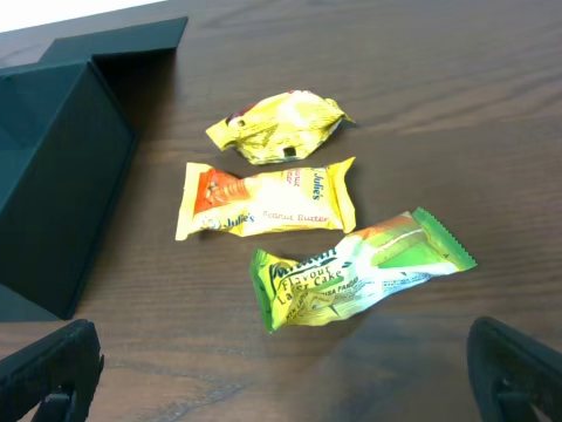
### Pick the farther one: the surface at (x=173, y=397) or the surface at (x=343, y=177).
the surface at (x=343, y=177)

### Estimate how far from the lens the surface at (x=233, y=236) is.
26.4 centimetres

### How far away does the surface at (x=203, y=82) sit from the point where this was shot?
38.8 centimetres

### the camera and the surface at (x=349, y=22) more than 20 centimetres apart? Reply YES or NO.
YES

### Any idea how far the surface at (x=203, y=82) is from the surface at (x=166, y=320)?
25.3 centimetres

